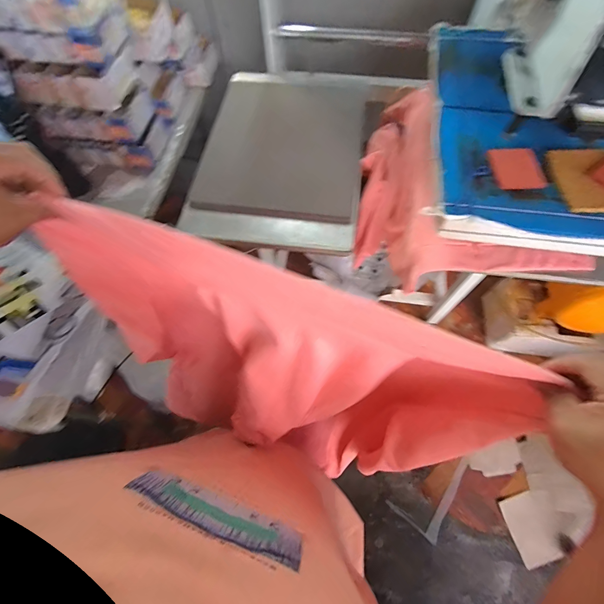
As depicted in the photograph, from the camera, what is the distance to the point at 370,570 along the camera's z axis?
121.2 centimetres

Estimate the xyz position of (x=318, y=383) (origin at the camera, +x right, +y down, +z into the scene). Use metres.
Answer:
(0.021, 0.104, 0.399)

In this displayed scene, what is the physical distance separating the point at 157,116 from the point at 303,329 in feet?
3.166

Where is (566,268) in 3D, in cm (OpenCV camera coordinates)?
(54.2, -6.9, 64.7)

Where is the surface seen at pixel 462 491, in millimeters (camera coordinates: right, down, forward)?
(647, 763, 1274)

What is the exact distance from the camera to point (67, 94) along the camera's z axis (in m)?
0.824

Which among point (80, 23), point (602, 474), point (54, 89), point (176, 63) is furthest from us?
point (176, 63)

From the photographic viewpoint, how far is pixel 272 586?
19.9 cm

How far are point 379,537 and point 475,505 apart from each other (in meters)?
0.403

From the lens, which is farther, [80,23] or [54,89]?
[54,89]

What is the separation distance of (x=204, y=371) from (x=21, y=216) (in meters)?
0.442

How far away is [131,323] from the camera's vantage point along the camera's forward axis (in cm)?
47.5

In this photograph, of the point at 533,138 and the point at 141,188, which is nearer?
the point at 533,138

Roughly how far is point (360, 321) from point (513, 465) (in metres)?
1.423

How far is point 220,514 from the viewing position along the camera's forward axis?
25.4 centimetres

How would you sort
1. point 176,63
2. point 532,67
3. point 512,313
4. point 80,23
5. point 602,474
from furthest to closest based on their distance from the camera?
point 512,313 → point 176,63 → point 80,23 → point 532,67 → point 602,474

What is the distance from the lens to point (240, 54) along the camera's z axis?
1.131 metres

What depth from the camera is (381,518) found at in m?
1.254

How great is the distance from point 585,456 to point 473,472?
127.4cm

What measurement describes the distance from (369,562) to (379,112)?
1.619 meters

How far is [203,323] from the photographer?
0.574 meters

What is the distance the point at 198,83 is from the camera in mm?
1125

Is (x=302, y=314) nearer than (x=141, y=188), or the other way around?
(x=302, y=314)
